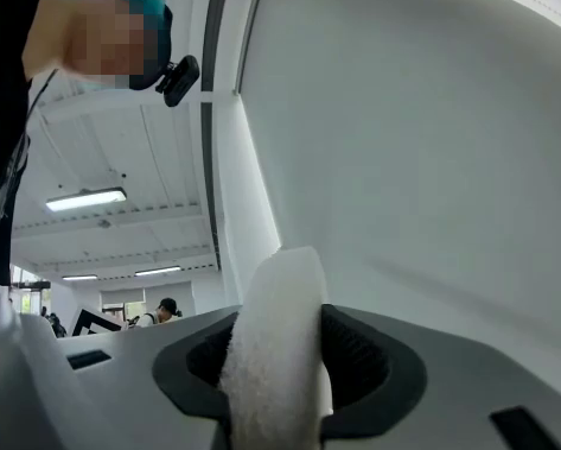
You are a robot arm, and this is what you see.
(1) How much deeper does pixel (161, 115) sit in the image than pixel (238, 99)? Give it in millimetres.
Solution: Approximately 282 millimetres
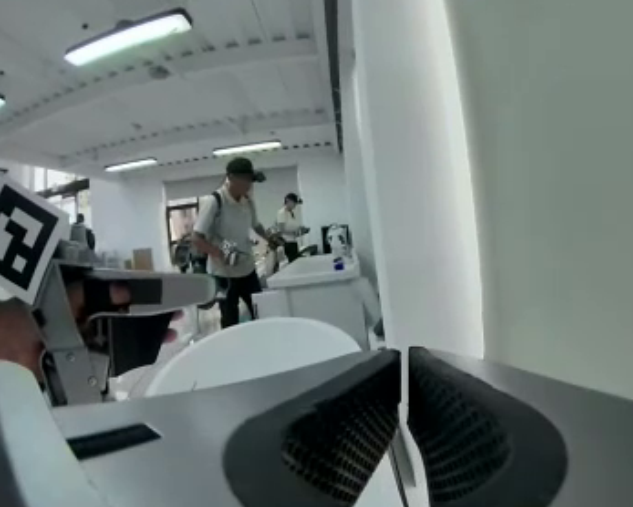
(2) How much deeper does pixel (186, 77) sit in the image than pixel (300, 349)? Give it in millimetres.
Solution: Approximately 1225 millimetres
